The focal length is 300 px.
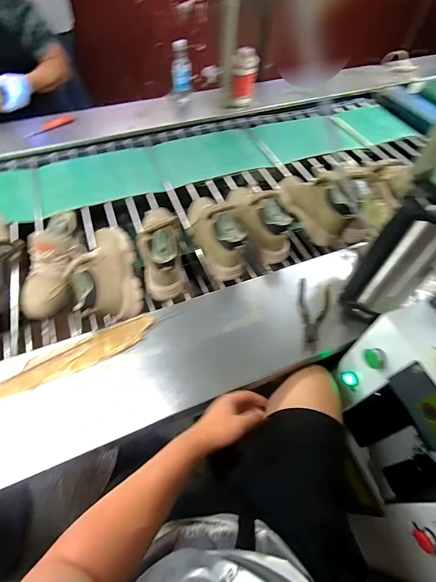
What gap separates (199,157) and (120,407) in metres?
0.95

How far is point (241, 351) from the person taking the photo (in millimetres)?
662

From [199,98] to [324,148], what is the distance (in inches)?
25.44

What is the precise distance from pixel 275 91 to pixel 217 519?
1782mm

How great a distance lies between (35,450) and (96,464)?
835 millimetres

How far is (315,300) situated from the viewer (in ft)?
2.42

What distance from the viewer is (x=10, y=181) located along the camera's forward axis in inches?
42.69

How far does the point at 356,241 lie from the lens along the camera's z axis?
876 millimetres

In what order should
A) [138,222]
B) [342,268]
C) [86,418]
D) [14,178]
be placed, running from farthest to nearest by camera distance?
[14,178] > [138,222] > [342,268] > [86,418]

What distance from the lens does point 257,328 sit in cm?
69.1

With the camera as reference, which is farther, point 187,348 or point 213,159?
point 213,159

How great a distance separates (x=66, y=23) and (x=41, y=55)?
685mm

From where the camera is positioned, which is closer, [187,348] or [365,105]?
[187,348]

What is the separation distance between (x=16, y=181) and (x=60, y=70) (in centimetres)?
84.2

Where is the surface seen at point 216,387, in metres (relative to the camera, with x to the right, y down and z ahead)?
(-0.002, 0.197, 0.617)

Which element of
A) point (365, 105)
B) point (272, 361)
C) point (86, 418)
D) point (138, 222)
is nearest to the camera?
point (86, 418)

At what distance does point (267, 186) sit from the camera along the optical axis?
109.9cm

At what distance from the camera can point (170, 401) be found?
58.2 centimetres

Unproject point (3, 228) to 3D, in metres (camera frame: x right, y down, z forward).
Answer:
(-0.651, -0.188, 0.909)

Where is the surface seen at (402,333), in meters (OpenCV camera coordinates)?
(0.329, 0.076, 0.535)

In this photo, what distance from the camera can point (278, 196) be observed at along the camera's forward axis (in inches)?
38.25

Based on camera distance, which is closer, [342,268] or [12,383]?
[12,383]

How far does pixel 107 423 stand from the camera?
0.57m
